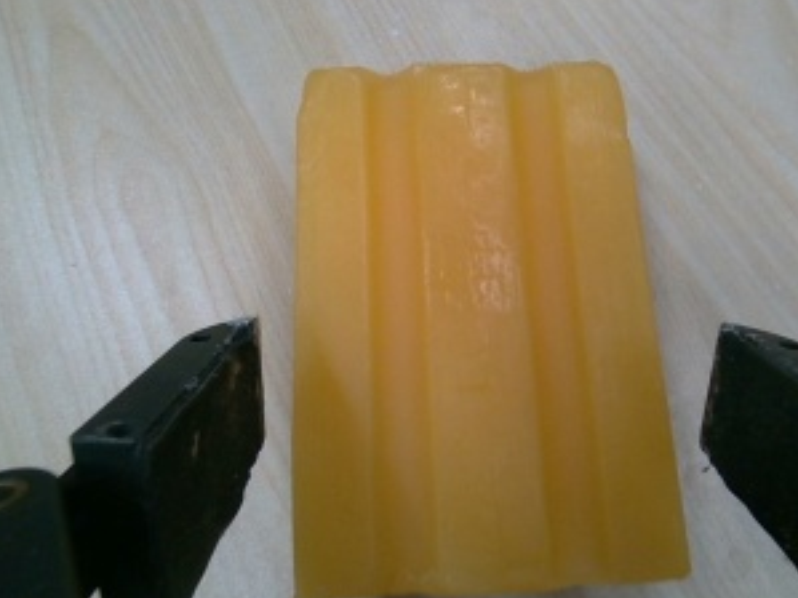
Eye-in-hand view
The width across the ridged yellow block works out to 7.1 centimeters.
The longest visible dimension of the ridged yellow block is 10.6 centimeters.
